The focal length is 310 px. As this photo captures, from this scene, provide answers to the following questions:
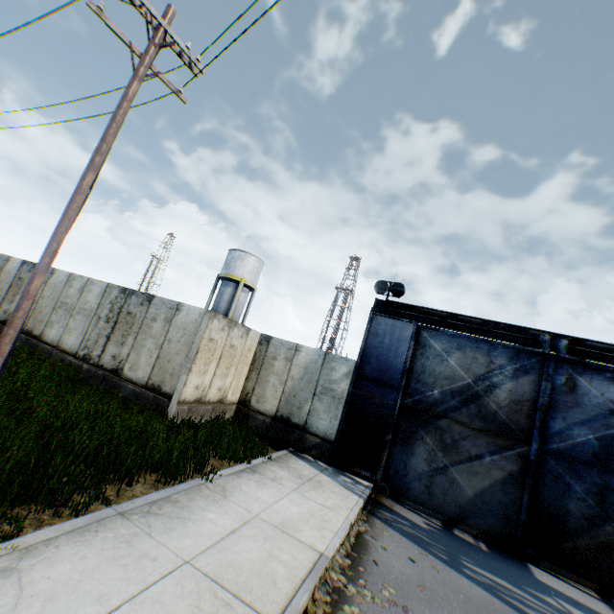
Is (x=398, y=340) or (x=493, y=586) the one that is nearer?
(x=493, y=586)

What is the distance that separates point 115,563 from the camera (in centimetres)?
360

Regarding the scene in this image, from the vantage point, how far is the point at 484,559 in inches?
290

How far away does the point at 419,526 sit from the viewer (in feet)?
26.7

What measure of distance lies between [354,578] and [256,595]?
6.90 feet

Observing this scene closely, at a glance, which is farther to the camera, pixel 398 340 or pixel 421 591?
pixel 398 340

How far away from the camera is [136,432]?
712 cm

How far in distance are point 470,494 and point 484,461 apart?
1.01 meters

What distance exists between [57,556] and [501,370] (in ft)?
35.4

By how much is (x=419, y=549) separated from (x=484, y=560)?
191 centimetres

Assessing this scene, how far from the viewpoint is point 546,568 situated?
26.3 feet

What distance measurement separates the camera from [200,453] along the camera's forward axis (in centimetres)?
746

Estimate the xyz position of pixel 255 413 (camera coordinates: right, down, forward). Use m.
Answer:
(-1.96, 4.08, 11.71)

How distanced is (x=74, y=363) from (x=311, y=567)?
35.4 ft

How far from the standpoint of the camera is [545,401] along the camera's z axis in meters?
8.99

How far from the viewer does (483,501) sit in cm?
879

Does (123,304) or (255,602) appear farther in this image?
(123,304)

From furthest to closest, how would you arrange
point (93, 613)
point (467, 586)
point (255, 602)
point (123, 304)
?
point (123, 304), point (467, 586), point (255, 602), point (93, 613)

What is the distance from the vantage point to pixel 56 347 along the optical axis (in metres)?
11.7

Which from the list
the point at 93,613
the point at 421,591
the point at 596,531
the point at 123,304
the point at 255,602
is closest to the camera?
the point at 93,613

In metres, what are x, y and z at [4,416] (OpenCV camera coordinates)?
(-5.76, 2.09, 5.84)

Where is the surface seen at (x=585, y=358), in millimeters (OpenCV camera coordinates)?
(8192, 1509, 9023)

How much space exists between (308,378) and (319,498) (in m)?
4.55
